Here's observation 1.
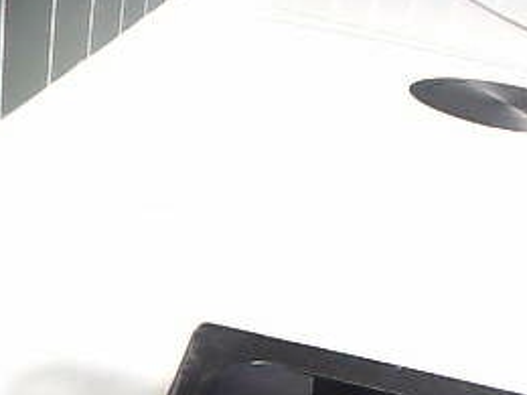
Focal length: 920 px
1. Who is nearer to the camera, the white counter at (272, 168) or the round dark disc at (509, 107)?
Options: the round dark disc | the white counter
the white counter
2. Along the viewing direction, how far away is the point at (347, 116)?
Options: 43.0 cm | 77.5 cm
77.5 cm
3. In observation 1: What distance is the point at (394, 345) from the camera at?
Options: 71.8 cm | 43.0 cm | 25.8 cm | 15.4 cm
43.0 cm
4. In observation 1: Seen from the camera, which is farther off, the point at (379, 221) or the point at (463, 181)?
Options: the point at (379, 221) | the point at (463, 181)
the point at (463, 181)
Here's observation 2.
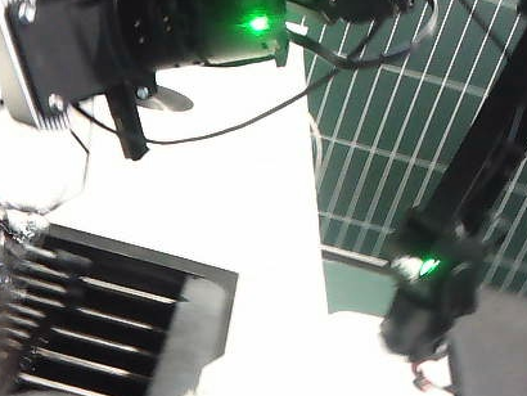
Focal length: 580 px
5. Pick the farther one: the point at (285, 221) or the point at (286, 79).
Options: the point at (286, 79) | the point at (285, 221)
the point at (286, 79)
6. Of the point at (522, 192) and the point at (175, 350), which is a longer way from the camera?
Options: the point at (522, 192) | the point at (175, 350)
the point at (522, 192)
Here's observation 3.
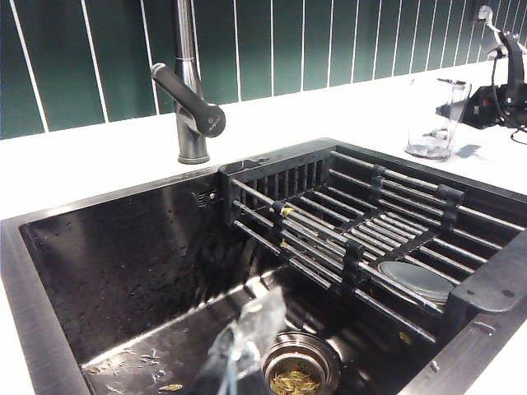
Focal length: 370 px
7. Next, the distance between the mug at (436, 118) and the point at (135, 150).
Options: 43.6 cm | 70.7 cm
43.6 cm
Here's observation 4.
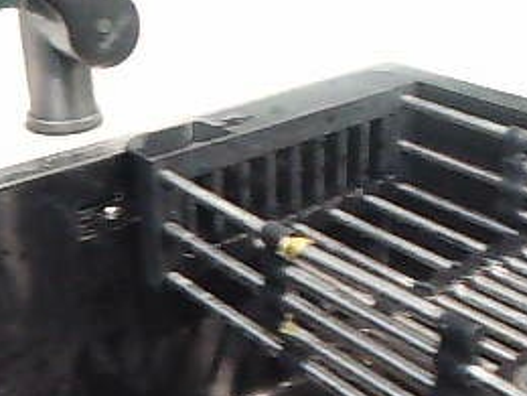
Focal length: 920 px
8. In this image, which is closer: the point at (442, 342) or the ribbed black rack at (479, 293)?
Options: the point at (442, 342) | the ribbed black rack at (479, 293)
the point at (442, 342)
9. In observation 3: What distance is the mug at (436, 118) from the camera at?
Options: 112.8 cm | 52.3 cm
52.3 cm
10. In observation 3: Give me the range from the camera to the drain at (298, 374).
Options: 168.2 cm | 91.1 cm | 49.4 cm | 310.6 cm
49.4 cm
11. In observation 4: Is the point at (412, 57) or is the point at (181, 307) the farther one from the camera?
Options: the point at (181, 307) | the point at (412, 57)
the point at (412, 57)
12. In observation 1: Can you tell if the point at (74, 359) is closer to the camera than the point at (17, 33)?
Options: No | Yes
Yes
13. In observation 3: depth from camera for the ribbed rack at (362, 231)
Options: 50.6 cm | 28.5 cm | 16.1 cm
50.6 cm
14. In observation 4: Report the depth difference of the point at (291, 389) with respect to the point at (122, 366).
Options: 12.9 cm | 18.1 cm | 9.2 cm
9.2 cm
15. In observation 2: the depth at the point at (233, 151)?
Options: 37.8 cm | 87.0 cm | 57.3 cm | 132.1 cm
87.0 cm
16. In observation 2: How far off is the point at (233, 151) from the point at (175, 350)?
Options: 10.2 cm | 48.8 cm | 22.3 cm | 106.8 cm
48.8 cm
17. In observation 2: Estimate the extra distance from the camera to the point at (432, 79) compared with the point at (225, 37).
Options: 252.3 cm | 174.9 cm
174.9 cm
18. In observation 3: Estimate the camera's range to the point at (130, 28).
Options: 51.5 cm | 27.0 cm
51.5 cm
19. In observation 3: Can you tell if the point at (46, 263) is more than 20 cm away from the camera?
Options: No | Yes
Yes
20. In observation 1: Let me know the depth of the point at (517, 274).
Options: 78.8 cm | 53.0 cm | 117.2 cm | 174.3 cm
53.0 cm
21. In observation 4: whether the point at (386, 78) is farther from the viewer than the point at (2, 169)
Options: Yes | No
Yes
